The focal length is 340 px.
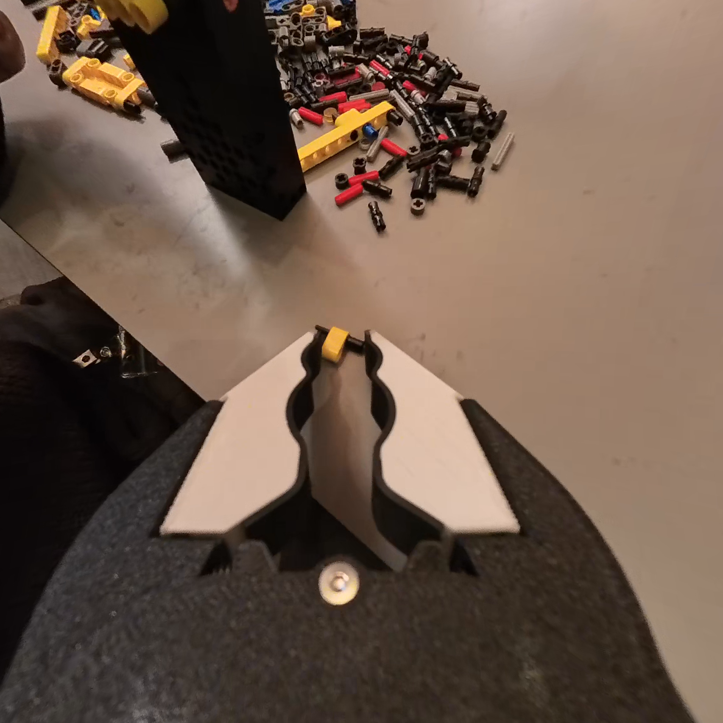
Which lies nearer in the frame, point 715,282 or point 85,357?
point 715,282

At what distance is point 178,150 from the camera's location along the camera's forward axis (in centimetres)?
19.7

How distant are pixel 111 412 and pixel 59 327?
12.4 cm

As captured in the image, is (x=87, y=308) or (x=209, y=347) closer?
(x=209, y=347)

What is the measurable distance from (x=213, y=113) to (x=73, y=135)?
0.147 m

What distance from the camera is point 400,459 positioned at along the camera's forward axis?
0.078 metres

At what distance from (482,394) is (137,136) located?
0.248 metres

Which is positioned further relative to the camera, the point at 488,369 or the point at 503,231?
the point at 503,231

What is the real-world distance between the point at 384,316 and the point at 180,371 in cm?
9.7

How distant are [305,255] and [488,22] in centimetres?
19.9

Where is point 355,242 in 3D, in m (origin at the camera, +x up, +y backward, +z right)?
(0.060, -0.174, -0.003)

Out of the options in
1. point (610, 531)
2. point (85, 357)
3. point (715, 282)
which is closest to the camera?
point (610, 531)

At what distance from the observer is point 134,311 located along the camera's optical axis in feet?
0.545

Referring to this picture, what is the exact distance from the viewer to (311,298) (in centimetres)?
16.5

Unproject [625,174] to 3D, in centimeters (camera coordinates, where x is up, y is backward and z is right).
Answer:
(9.4, -17.9, 13.3)

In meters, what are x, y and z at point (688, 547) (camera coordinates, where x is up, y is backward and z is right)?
(-0.066, -0.124, 0.115)

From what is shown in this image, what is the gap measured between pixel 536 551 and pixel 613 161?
20.7 cm

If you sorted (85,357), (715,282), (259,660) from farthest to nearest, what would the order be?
(85,357), (715,282), (259,660)

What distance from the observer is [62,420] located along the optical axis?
0.510 feet

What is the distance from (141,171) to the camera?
19.7 centimetres

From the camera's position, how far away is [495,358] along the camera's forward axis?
15.1 centimetres

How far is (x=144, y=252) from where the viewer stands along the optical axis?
178 millimetres

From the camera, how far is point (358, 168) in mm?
181
